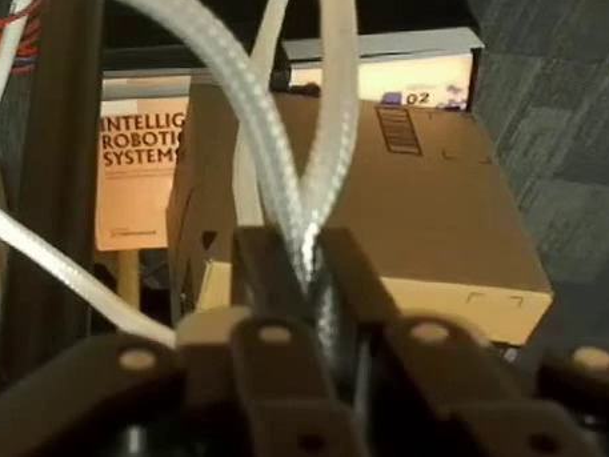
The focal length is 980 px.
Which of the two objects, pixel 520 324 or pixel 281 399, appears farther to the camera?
pixel 520 324

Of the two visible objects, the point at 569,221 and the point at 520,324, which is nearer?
the point at 520,324

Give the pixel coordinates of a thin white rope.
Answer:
(339,35)

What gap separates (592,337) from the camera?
101.84 inches

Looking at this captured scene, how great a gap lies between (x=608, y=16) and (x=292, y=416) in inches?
72.25

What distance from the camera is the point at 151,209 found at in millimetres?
1192

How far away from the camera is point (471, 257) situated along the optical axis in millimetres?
996

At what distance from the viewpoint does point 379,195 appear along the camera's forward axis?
1031mm

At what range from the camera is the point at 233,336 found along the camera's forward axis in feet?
0.421

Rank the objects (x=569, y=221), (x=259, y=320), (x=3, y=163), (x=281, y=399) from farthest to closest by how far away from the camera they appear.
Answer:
1. (x=569, y=221)
2. (x=3, y=163)
3. (x=259, y=320)
4. (x=281, y=399)

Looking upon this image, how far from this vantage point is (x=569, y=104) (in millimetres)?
1968

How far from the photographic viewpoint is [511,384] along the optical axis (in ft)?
0.415

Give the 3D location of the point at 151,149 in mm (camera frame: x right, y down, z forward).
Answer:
(-178, -91, 1125)

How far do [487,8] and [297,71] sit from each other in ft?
2.485

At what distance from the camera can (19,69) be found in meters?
1.668

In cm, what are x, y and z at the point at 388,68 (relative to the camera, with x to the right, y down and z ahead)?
(9.1, -18.0, 112.4)

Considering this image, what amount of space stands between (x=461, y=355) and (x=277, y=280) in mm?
31

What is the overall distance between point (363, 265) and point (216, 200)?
0.822 meters
